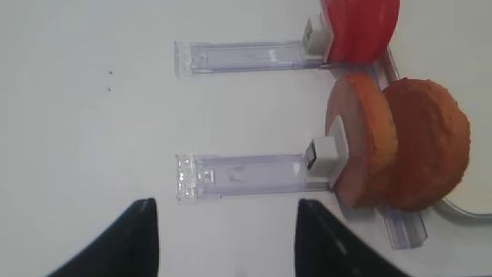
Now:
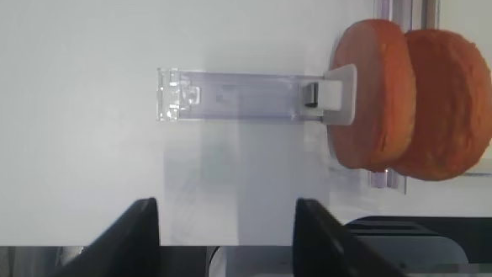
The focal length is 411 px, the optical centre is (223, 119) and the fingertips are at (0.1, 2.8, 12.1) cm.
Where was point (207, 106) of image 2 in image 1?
[221, 185]
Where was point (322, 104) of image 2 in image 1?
[320, 154]
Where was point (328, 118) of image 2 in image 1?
[332, 176]
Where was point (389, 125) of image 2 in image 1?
[373, 129]
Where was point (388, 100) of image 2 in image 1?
[365, 111]
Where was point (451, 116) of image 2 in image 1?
[429, 127]
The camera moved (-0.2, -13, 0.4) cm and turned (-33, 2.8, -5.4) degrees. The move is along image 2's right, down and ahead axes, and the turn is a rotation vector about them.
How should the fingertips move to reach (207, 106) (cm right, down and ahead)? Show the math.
In image 1: (221, 185)
Lens distortion: small
With the camera's turn undone = (221, 185) rotated by (33, -2.8, 5.4) degrees = (205, -64)
Shift in y = -64 - 106 = -170 px
Pixels from centre = -64 - 119 = -183 px
Depth = (focal length × move down - pixels from centre × move ahead) / shift = (411 × (-13) - (-183) × 0.4) / (-170) = (-5343 - (-73.2)) / (-170) = -5269.8 / (-170) = 31.0 cm
Right of the camera = (x - centre x) × depth / focal length = (207 - 223) × 31.0 / 411 = -1.2 cm
Down from the camera = (y - centre y) × depth / focal length = (106 - 119) × 31.0 / 411 = -1.0 cm
From the fingertips = (right, down, depth) - fingertips = (-1.2, -1.0, 31.0) - (0.1, 2.8, 12.1) = (-1.3, -3.8, 18.9) cm
Between the fingers? no
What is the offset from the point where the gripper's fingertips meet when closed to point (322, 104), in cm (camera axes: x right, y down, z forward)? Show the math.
In image 1: (320, 154)
Lens distortion: small
With the camera's turn undone = (320, 154) rotated by (33, -2.8, 5.4) degrees = (317, -89)
Shift in y = -89 - 104 = -193 px
Pixels from centre = -89 - 119 = -208 px
Depth = (focal length × move down - pixels from centre × move ahead) / shift = (411 × (-13) - (-208) × 0.4) / (-193) = (-5343 - (-83.2)) / (-193) = -5259.8 / (-193) = 27.3 cm
Right of the camera = (x - centre x) × depth / focal length = (322 - 223) × 27.3 / 411 = 6.6 cm
Down from the camera = (y - centre y) × depth / focal length = (104 - 119) × 27.3 / 411 = -1.0 cm
From the fingertips = (right, down, depth) - fingertips = (6.6, -1.0, 27.3) - (0.1, 2.8, 12.1) = (6.5, -3.8, 15.2) cm
Between the fingers? no
